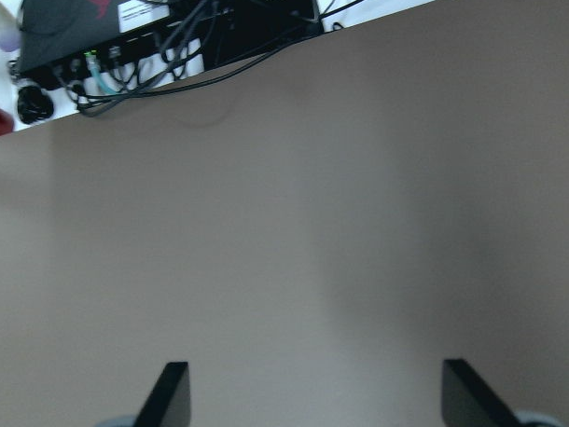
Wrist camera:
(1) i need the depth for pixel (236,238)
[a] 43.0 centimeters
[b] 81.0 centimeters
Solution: a
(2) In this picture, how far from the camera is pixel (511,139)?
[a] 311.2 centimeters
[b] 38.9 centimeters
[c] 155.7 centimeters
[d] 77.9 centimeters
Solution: b
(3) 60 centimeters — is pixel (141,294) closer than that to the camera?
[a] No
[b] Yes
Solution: b
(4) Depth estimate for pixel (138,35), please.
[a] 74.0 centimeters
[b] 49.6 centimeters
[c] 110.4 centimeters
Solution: b
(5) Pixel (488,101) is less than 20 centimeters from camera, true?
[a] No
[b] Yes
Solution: a
